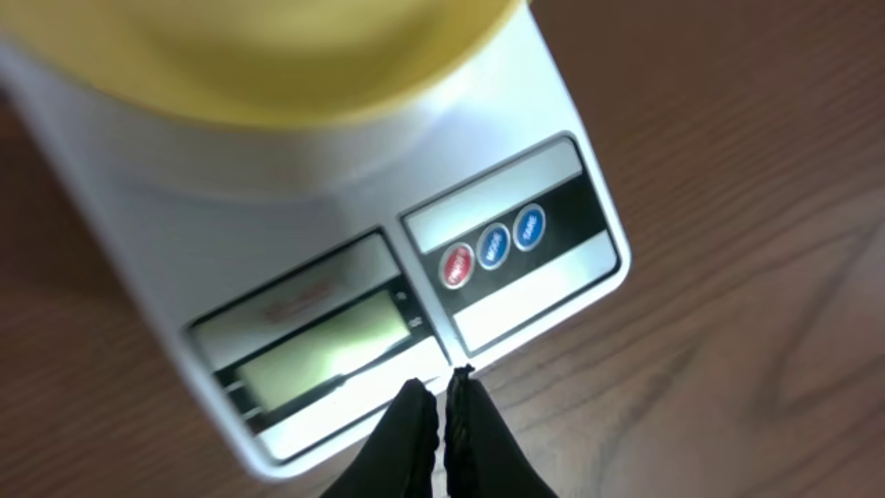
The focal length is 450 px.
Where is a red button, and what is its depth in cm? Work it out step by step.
Position in the image: (457, 264)
Edge pixels: (457, 244), (457, 288)
Span in pixels = 288 - 244 = 44 px
Actual span ~ 1.5 cm
Depth = focal length * actual span / span in pixels = 450 * 1.5 / 44 = 15.3 cm
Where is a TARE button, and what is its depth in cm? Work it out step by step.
Position in the image: (530, 226)
Edge pixels: (529, 205), (529, 249)
Span in pixels = 249 - 205 = 44 px
Actual span ~ 1.5 cm
Depth = focal length * actual span / span in pixels = 450 * 1.5 / 44 = 15.3 cm
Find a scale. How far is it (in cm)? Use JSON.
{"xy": [318, 298], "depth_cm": 14.1}
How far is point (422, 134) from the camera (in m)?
0.14
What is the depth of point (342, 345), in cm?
14.5
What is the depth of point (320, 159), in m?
0.14
